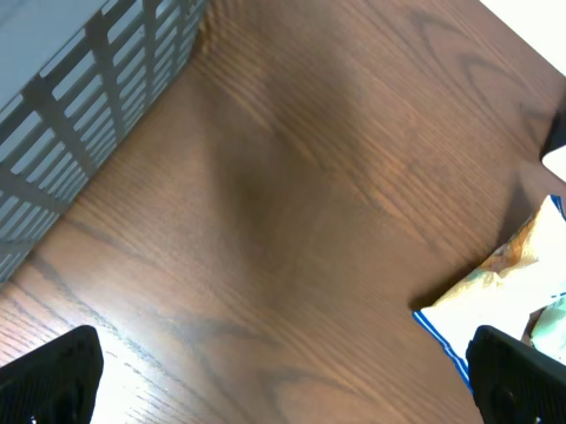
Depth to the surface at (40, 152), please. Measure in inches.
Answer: around 7.6 in
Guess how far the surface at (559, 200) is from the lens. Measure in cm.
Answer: around 41.9 cm
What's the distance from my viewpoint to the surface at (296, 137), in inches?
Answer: around 16.6 in
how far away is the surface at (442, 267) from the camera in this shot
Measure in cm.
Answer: around 44.7 cm
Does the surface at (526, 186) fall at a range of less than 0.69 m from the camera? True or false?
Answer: true
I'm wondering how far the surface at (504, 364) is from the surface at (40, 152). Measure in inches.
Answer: around 8.4 in
